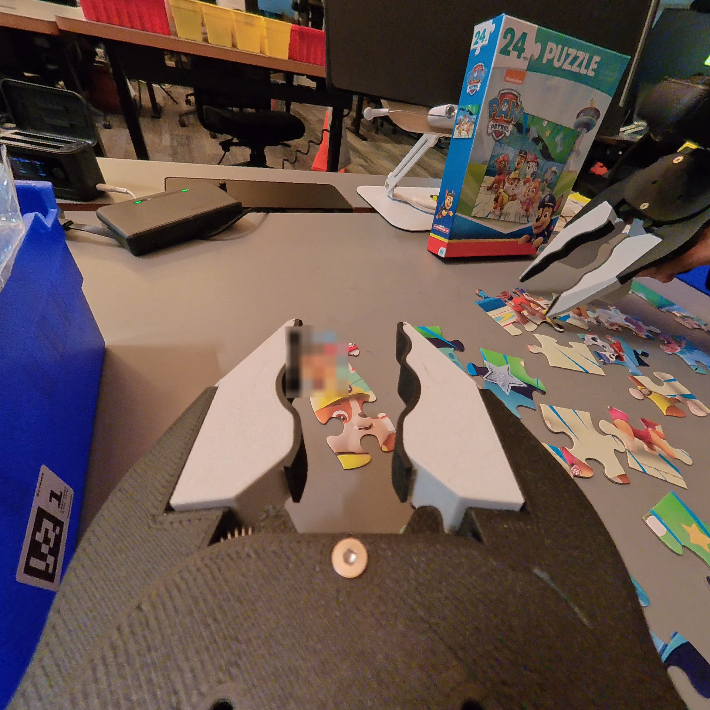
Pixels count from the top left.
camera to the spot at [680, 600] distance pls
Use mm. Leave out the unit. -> 163
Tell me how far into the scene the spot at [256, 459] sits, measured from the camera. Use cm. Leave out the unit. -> 7.1
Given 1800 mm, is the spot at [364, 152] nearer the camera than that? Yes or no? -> no
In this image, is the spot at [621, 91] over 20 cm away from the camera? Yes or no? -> yes
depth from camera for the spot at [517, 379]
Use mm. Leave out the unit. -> 261
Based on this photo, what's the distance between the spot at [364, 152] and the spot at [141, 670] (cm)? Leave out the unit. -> 408.9
